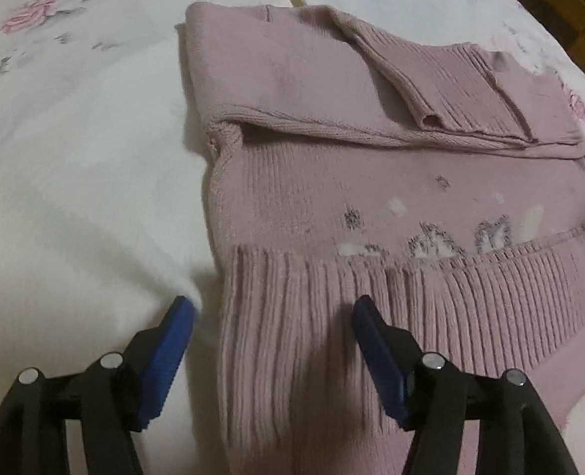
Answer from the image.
Is a pink knit sweater in the frame? Yes or no?
Answer:
yes
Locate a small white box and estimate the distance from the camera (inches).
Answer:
not found
Say the depth of the spot at 392,76. Answer in inches.
Answer:
8.3 inches
Work out which of the spot at 294,432 and the spot at 242,59 is closer to the camera.
Answer:
the spot at 294,432
